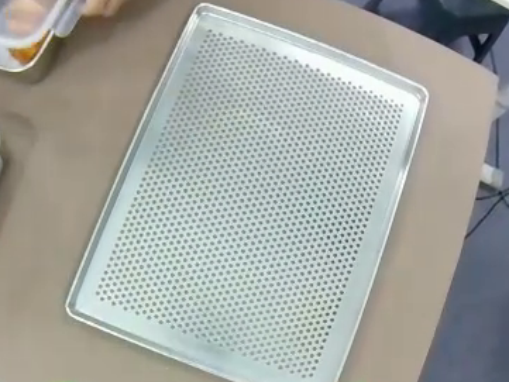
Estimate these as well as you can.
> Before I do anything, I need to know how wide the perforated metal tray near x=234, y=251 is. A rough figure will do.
around 12 in
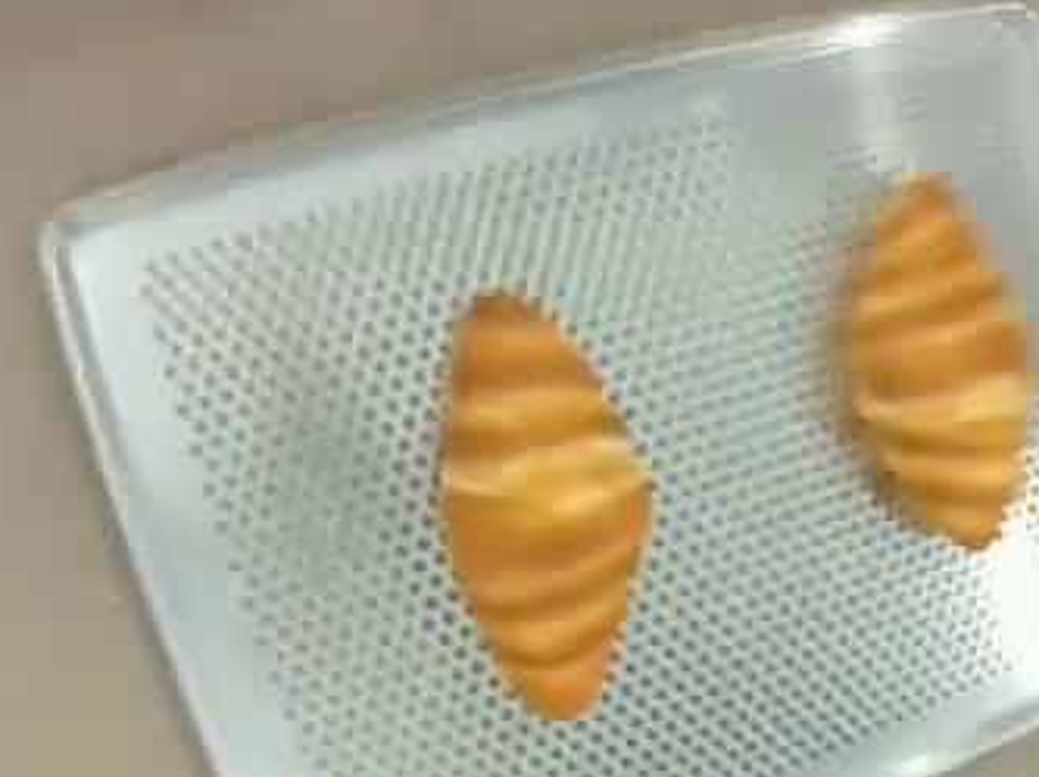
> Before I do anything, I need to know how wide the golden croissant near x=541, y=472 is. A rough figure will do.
around 3 in
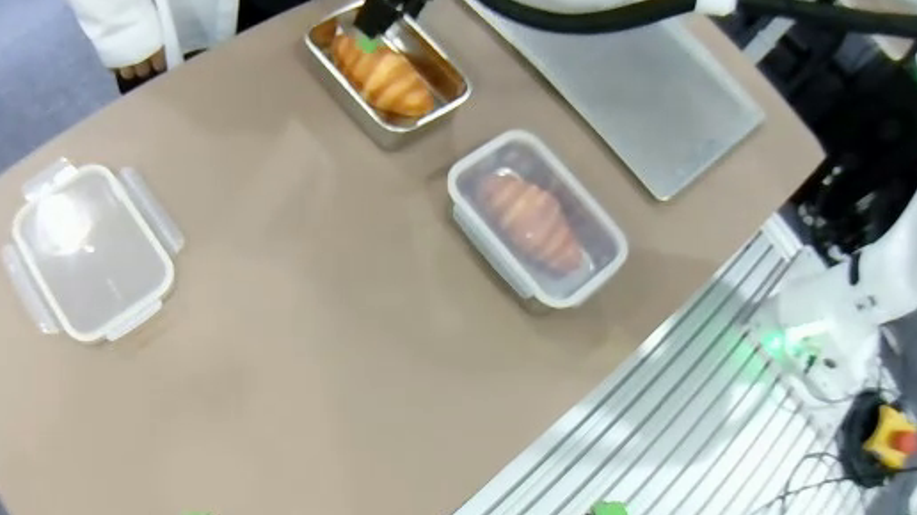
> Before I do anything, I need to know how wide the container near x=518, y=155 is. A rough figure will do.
around 8 in
